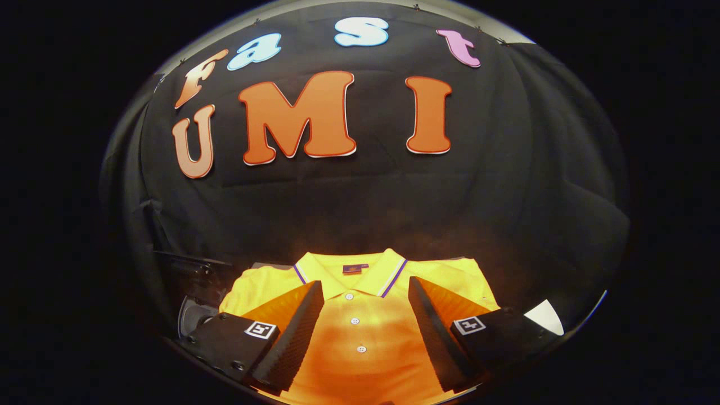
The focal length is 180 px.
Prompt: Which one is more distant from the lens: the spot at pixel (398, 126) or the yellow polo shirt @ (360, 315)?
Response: The spot at pixel (398, 126)

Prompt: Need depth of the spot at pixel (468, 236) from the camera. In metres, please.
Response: ~0.821 metres

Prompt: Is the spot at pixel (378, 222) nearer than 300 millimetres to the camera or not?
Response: No

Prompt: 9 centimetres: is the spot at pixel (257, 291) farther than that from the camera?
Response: Yes

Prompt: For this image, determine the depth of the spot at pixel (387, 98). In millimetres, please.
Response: ~519 millimetres

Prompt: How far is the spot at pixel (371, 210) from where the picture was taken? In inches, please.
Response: ~27.4 inches

